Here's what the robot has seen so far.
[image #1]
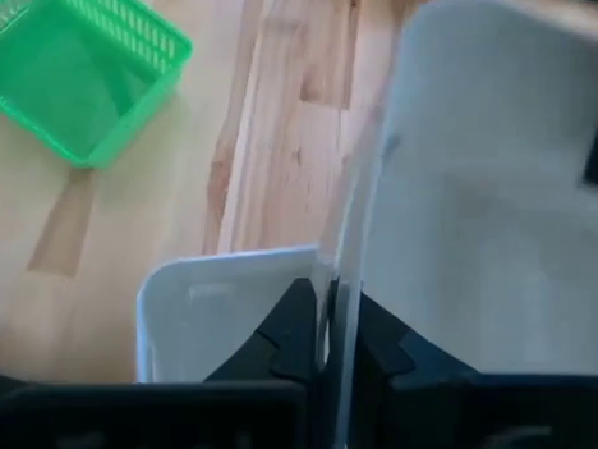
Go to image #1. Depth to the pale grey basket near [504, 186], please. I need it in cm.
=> 19.2
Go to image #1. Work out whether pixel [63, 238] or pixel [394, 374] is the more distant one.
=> pixel [63, 238]
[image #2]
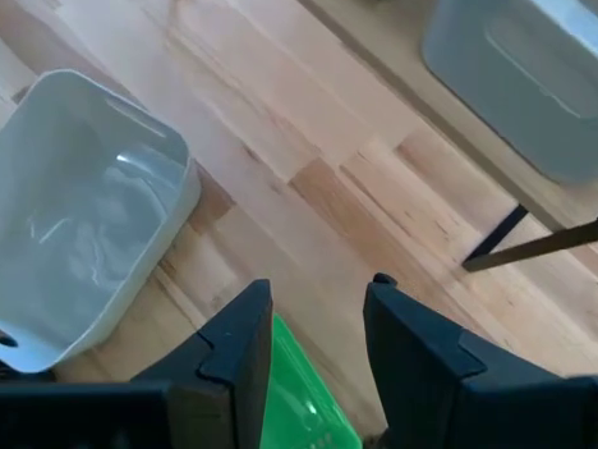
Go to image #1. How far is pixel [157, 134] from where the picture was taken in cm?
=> 31.6
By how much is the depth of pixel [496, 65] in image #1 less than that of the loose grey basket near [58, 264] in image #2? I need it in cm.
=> 18.9
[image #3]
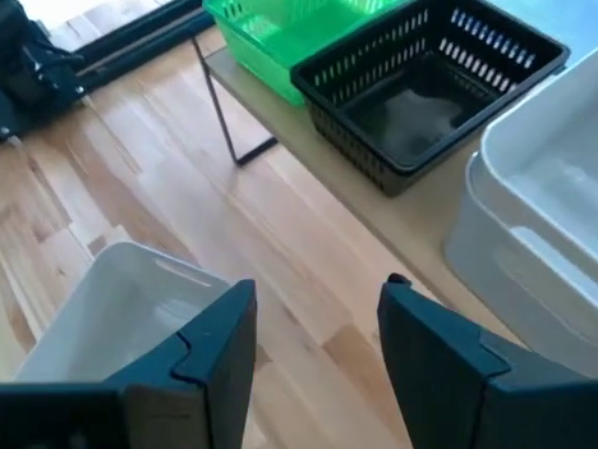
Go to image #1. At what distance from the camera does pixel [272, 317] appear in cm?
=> 8.1
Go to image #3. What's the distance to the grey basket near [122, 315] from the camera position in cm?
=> 40.7
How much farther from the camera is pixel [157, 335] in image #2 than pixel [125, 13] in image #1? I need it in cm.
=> 6.3
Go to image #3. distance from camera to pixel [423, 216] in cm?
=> 29.1
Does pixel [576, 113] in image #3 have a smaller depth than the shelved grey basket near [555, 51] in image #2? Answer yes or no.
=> No.
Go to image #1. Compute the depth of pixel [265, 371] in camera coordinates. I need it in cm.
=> 6.1
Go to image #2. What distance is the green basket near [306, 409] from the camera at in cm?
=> 33.3
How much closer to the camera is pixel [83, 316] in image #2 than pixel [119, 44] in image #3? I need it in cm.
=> 25.5
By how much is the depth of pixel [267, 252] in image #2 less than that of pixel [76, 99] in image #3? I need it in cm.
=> 18.3
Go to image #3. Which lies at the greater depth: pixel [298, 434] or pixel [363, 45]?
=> pixel [298, 434]
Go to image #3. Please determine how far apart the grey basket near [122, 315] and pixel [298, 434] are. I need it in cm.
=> 20.4
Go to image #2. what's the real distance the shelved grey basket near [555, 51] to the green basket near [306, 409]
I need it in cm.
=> 29.0
